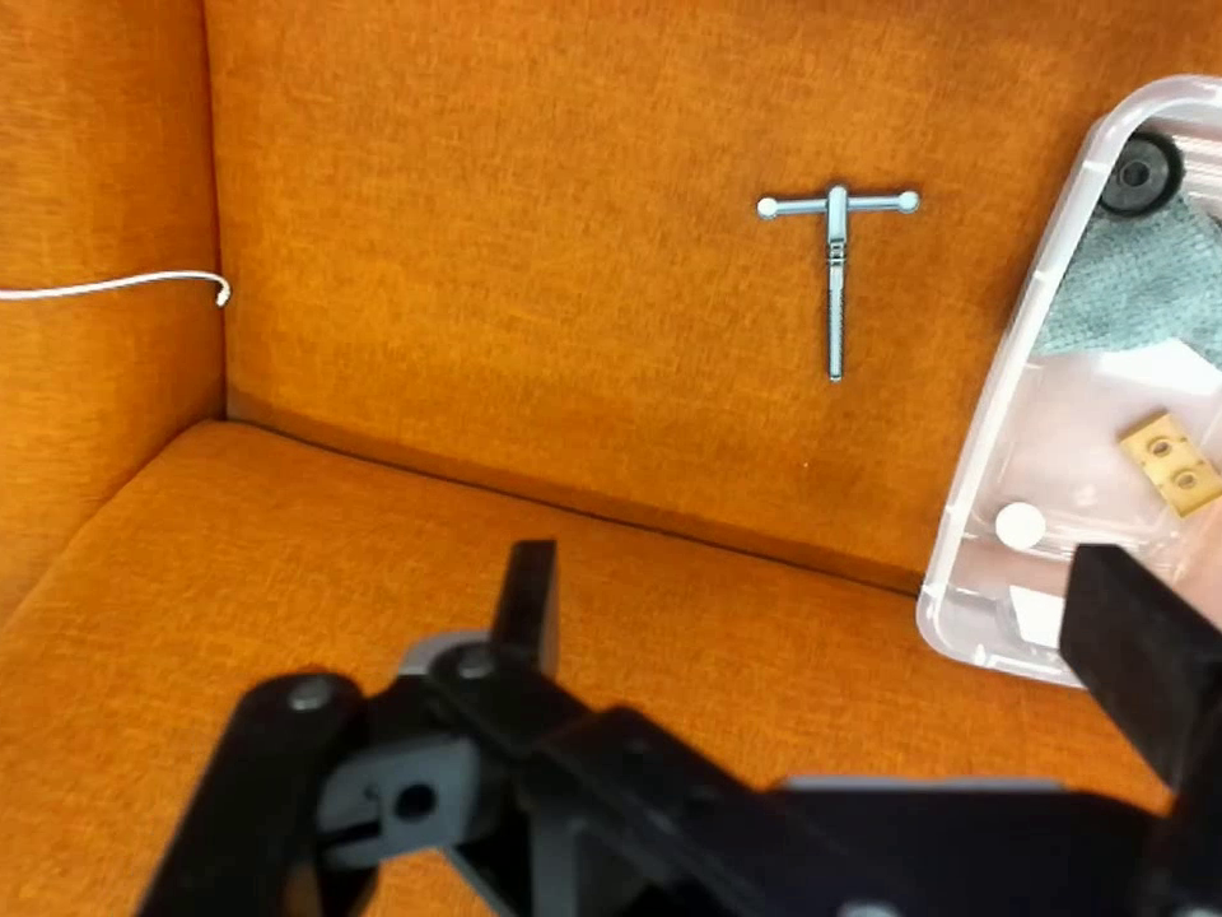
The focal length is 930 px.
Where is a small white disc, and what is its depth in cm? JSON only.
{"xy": [1018, 525], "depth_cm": 77.3}
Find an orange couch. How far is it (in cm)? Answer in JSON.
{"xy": [527, 344], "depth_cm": 78.3}
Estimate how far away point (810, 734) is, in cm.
69.0
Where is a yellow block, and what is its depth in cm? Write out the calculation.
Position in the image: (1174, 464)
Edge pixels: (1139, 424), (1207, 506)
Apparent span = √((1207 − 1139)² + (506 − 424)²) = 107 px
Actual span ≈ 8.2 cm
Distance = focal length × actual span ÷ apparent span = 930 × 8.2 ÷ 107 = 71.3 cm
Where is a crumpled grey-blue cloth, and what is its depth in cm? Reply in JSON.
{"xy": [1176, 292], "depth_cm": 62.0}
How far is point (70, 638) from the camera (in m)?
0.692
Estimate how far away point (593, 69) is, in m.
0.669
